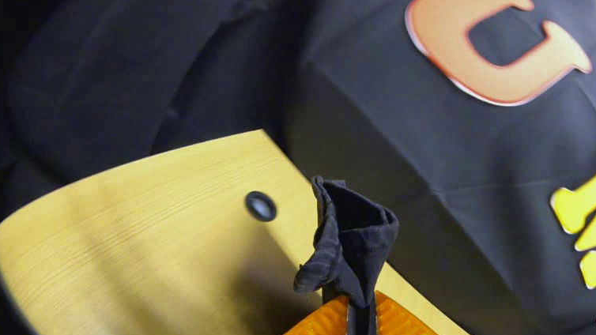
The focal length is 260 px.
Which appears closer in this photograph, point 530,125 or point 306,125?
point 530,125

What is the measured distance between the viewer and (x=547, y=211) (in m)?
0.279

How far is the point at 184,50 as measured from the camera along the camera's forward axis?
0.500 m

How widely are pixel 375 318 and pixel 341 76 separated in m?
0.423

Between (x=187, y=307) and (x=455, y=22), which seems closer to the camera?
(x=187, y=307)

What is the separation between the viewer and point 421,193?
0.394m

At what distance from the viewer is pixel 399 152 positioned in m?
0.397

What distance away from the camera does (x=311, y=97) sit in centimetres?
46.6

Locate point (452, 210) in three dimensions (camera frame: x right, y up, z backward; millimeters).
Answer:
(263, -82, -369)

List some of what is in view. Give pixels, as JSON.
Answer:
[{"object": "table", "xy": [124, 243]}, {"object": "jeans", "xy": [348, 241]}]

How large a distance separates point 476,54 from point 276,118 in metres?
0.416

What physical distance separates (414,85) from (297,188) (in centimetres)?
28.4

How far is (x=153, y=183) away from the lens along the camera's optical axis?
0.904 ft

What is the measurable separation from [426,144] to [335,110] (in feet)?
0.568

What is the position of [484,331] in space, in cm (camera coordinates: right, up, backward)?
(41.6, -44.7, -35.5)

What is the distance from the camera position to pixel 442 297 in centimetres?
42.3

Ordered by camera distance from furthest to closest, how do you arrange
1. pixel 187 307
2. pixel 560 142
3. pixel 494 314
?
pixel 494 314 > pixel 560 142 > pixel 187 307

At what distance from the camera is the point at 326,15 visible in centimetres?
41.4
